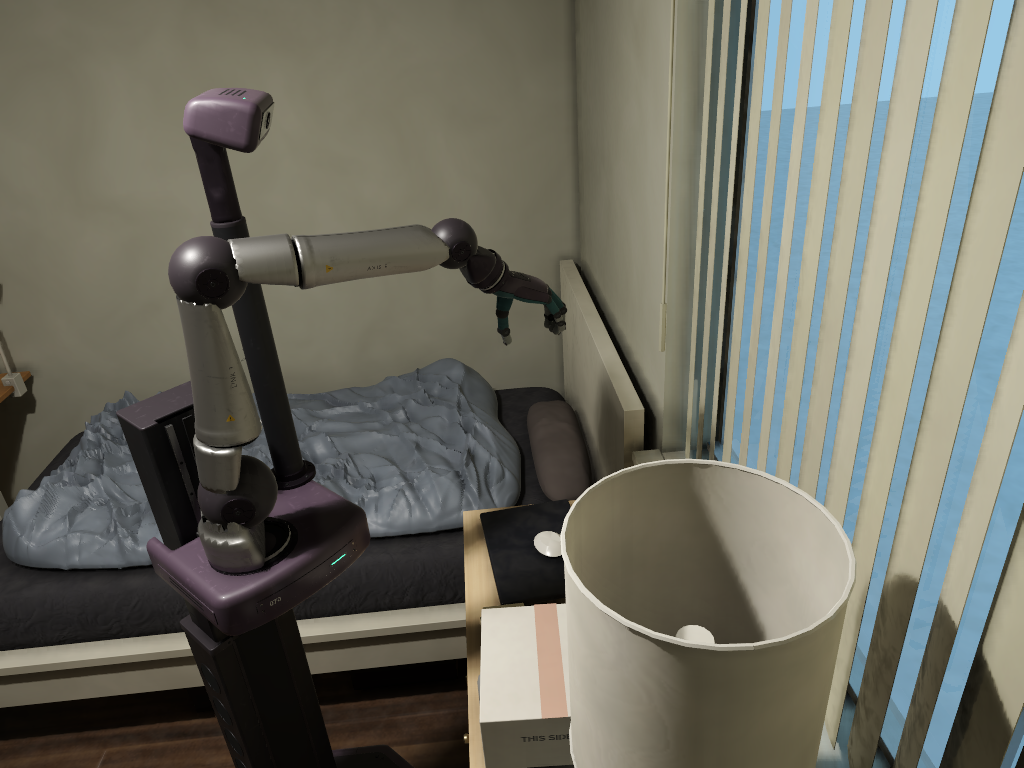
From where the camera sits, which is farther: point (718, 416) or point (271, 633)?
point (718, 416)

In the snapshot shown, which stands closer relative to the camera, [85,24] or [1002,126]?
[1002,126]

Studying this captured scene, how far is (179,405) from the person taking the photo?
1.16 meters

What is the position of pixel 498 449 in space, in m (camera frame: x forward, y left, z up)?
(2.338, 0.043, -0.209)

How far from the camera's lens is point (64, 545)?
2070mm

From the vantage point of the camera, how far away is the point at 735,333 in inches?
51.12

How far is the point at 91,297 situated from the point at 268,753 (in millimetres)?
1988

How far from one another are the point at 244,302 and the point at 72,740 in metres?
1.84

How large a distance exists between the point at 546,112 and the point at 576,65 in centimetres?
18.1

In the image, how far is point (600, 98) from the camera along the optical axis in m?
2.13

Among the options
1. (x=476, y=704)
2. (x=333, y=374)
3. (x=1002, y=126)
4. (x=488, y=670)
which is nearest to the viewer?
(x=1002, y=126)

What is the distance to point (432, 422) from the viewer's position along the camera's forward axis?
247.8 cm

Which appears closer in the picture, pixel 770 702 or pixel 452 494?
pixel 770 702

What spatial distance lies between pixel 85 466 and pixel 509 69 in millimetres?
1904

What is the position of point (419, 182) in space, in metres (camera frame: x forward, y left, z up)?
(2.642, 0.334, 0.727)

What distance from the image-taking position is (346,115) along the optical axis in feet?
8.27

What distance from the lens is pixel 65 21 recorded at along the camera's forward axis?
91.68 inches

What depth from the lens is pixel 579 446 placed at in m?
2.36

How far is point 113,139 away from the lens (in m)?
2.50

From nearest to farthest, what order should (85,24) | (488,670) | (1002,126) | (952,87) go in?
(1002,126) < (952,87) < (488,670) < (85,24)

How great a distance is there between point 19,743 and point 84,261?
1609 mm

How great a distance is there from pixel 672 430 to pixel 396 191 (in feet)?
4.76

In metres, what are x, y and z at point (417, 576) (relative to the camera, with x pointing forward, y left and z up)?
(2.049, 0.265, -0.539)
